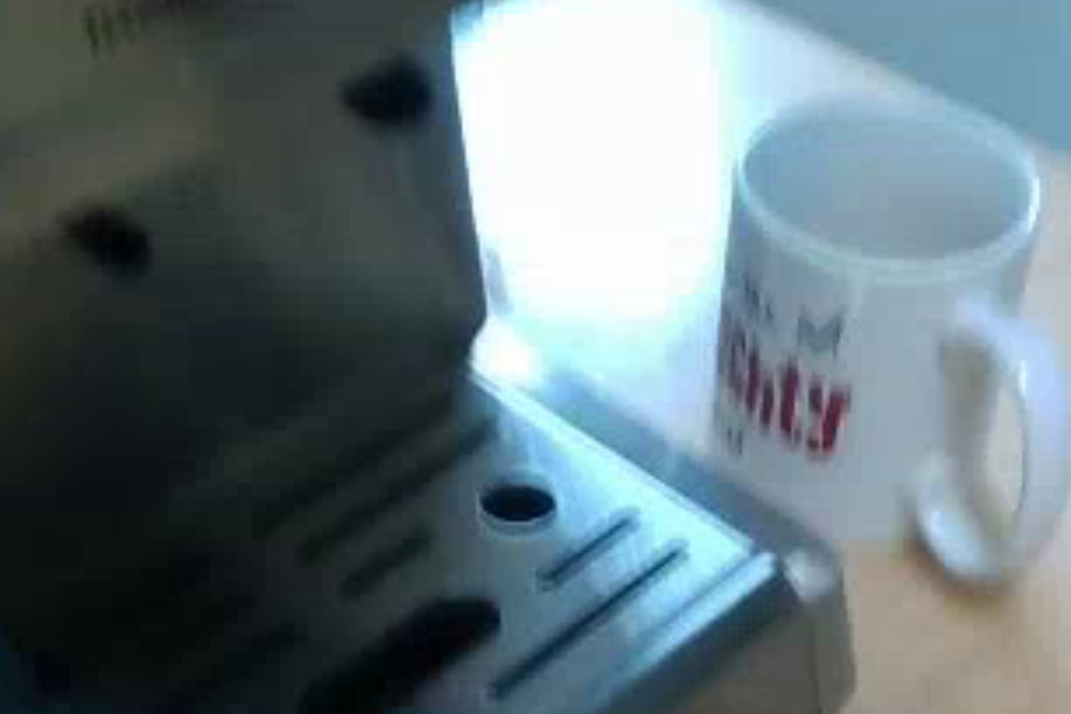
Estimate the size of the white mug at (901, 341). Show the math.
Physical size ≈ 11.5 cm
Edge pixels: (885, 535), (921, 106)
Size in pixels = √((921 - 885)² + (535 - 106)²) = 431 px
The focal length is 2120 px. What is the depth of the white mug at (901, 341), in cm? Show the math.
Depth = focal length · physical size / size in pixels = 2120 · 11.5 / 431 = 56.6 cm
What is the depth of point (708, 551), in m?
0.499
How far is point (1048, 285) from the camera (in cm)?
67.9
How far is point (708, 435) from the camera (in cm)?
61.6
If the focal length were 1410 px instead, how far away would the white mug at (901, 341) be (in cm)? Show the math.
Depth = focal length · physical size / size in pixels = 1410 · 11.5 / 431 = 37.6 cm
